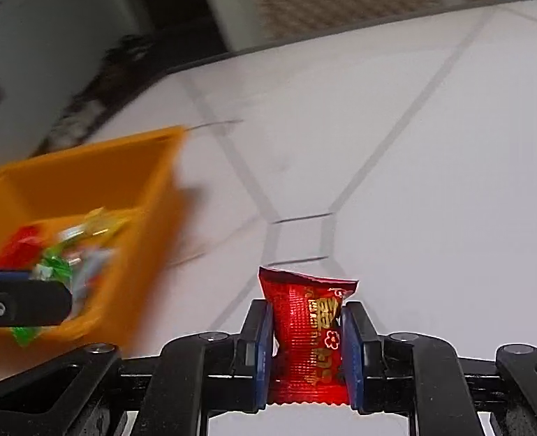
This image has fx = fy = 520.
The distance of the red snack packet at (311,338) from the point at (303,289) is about 1.6 centimetres.
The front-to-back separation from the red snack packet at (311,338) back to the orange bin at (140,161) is 32.7 centimetres.
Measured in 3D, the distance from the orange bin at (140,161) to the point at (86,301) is 14.0 centimetres.
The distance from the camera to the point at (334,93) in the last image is 53.4 centimetres.
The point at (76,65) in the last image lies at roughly 270.4 centimetres from the camera.
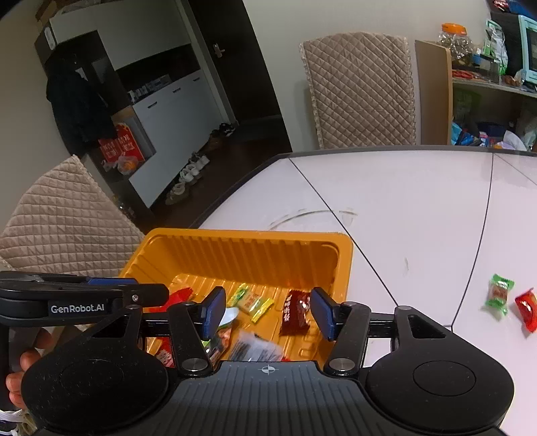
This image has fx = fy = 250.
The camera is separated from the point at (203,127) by 255.0 centimetres.
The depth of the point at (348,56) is 75.7 centimetres.
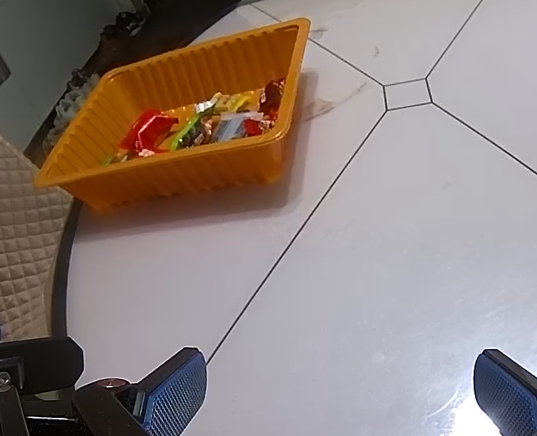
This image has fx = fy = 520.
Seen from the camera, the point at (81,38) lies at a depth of 277.7 centimetres.
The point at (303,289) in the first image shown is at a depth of 14.8 centimetres.
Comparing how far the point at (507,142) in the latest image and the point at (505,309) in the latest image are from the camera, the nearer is the point at (505,309) in the latest image.
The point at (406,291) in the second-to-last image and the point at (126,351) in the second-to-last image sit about 25.8 centimetres from each other.
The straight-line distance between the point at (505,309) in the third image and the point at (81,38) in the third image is 298.3 centimetres.
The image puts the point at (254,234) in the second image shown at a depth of 26.2 centimetres.
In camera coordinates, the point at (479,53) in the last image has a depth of 51.0 centimetres.
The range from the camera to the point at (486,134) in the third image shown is 42.3 centimetres.
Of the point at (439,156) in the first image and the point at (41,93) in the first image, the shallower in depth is the point at (439,156) in the first image.
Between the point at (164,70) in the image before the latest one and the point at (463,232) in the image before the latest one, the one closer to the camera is the point at (463,232) in the image before the latest one.
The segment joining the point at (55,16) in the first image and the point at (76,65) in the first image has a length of 30.8 centimetres.
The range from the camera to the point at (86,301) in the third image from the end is 39.4 centimetres.
